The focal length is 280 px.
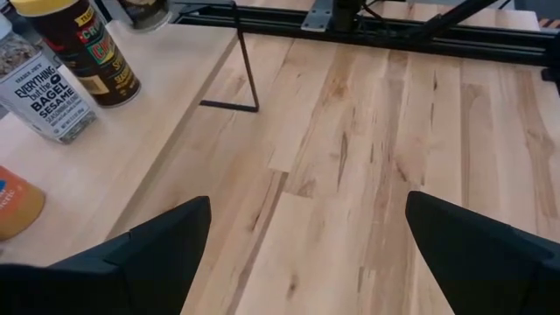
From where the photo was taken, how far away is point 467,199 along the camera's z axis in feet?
1.171

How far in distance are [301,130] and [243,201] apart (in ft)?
0.479

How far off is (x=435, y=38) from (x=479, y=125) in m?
0.210

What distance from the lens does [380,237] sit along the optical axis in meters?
0.338

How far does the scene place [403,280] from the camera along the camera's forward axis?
0.308 m

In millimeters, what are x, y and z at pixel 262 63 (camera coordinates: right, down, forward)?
(-40, -191, 556)

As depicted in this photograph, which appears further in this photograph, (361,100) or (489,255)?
(361,100)

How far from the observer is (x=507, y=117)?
16.90 inches

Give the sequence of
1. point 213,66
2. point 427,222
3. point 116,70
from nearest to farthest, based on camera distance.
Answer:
point 427,222 → point 116,70 → point 213,66

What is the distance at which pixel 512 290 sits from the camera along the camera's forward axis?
63mm

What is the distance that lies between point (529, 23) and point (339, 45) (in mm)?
384

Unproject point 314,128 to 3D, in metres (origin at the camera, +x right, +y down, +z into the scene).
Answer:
(0.051, -0.051, 0.446)

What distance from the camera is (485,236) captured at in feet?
0.232

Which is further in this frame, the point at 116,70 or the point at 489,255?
the point at 116,70

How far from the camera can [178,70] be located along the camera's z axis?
317mm

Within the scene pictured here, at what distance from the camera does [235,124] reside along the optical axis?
465 mm

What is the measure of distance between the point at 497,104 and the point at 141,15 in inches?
20.24
